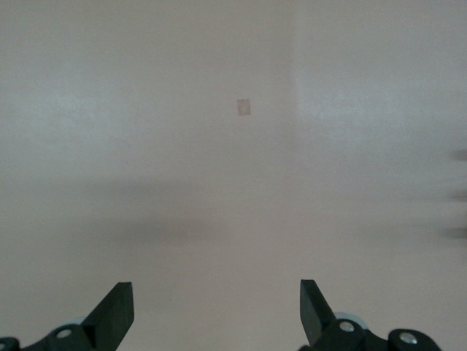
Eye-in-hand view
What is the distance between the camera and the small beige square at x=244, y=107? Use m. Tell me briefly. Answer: The depth is 0.534m.
